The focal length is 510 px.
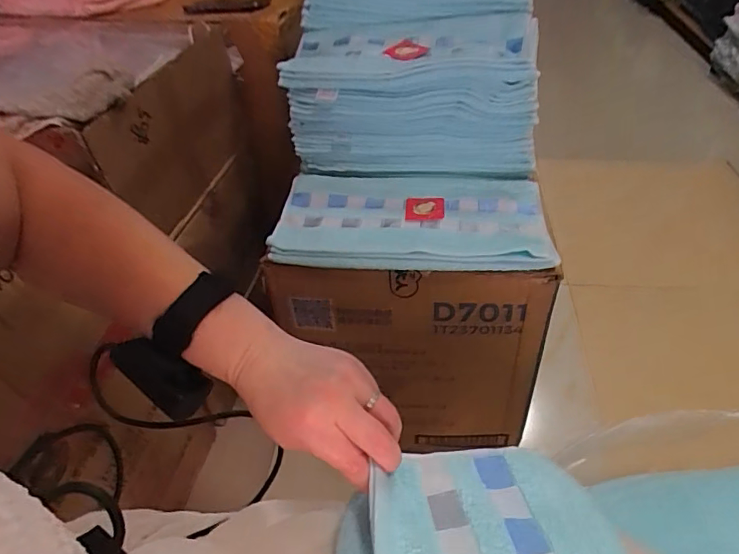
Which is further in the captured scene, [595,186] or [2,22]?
[595,186]

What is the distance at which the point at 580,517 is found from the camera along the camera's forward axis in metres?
0.321

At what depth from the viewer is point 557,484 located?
0.341 m

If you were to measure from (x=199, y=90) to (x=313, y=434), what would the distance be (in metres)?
0.704

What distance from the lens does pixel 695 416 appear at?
57.7 centimetres

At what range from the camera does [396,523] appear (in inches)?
12.53

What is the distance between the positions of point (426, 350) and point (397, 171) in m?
0.261

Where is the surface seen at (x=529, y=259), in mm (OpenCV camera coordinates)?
(186, -20, 575)

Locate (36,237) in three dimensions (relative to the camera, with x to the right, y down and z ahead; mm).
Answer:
(-208, -24, 338)

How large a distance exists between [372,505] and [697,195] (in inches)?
53.29

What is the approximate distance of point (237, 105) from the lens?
0.950 m

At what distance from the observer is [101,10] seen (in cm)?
96.1

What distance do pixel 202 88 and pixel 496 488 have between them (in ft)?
2.532

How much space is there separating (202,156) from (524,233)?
1.687 feet

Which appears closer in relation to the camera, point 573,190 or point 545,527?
point 545,527

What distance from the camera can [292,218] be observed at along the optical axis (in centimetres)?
66.9

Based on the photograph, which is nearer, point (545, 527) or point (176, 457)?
point (545, 527)

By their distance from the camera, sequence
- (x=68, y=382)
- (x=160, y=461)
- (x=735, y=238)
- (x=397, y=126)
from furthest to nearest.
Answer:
(x=735, y=238), (x=160, y=461), (x=397, y=126), (x=68, y=382)

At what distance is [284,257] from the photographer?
618 mm

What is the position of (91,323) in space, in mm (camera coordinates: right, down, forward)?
(-290, 49, 558)

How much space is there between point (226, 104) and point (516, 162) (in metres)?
0.524

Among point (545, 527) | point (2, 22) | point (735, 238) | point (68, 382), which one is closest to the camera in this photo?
point (545, 527)

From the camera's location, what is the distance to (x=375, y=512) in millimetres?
320
